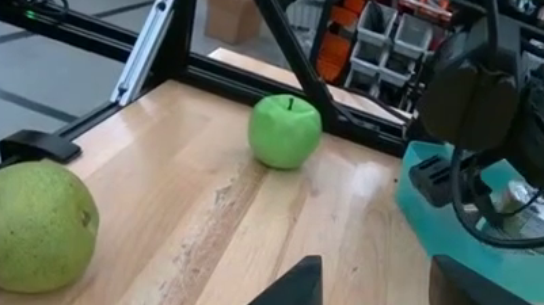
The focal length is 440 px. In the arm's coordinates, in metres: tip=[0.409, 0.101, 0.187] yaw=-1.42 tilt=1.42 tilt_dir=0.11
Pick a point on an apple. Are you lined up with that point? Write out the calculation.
Apple: pixel (285, 129)
Where the gripper would land if lowered vertically: below the picture
Offset right in the picture ≈ -0.033 m
Offset up in the picture ≈ 0.345 m
Picture right, in the arm's axes = (cos(yaw), sin(yaw)) = (cos(-1.42), sin(-1.42)) = (0.150, -0.989)
Picture up, in the arm's axes = (-sin(yaw), cos(yaw)) = (0.989, 0.150)
Move = offset right · picture right + offset up · picture up = -0.033 · (0.150, -0.989) + 0.345 · (0.989, 0.150) = (0.336, 0.084) m
New position = tip + move = (0.409, 0.101) + (0.336, 0.084) = (0.745, 0.185) m
Length of the move = √(0.336² + 0.084²) = 0.346 m
Lined up (within 0.02 m)? 0.346 ≥ 0.02, so no
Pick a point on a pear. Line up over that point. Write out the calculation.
Pear: pixel (14, 243)
Where the gripper would land if lowered vertically: below the picture
Offset right in the picture ≈ -0.163 m
Offset up in the picture ≈ 0.115 m
Picture right, in the arm's axes = (cos(yaw), sin(yaw)) = (cos(-1.42), sin(-1.42)) = (0.150, -0.989)
Picture up, in the arm's axes = (-sin(yaw), cos(yaw)) = (0.989, 0.150)
Move = offset right · picture right + offset up · picture up = -0.163 · (0.150, -0.989) + 0.115 · (0.989, 0.150) = (0.089, 0.178) m
New position = tip + move = (0.409, 0.101) + (0.089, 0.178) = (0.498, 0.279) m
Length of the move = √(0.089² + 0.178²) = 0.199 m
Lined up before moving (within 0.02 m)? 0.199 ≥ 0.02, so no
